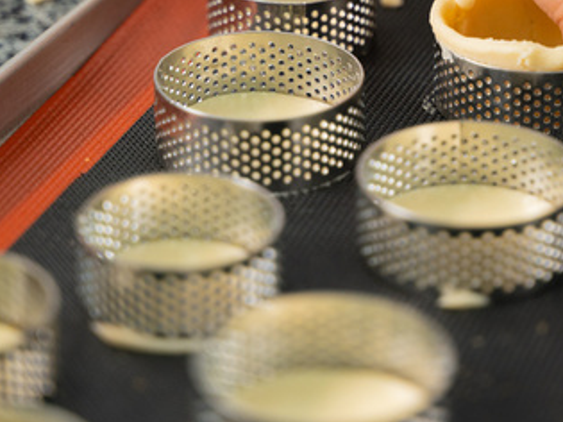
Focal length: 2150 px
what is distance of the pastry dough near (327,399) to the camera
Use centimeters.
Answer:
53.7 centimeters
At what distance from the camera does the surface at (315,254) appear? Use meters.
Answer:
0.593 meters
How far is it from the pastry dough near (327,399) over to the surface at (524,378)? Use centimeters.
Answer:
5.2 centimeters
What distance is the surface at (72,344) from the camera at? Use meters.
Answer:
0.558 meters
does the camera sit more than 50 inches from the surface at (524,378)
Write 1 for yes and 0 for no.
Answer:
0
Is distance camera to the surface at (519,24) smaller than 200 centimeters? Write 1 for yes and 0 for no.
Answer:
1
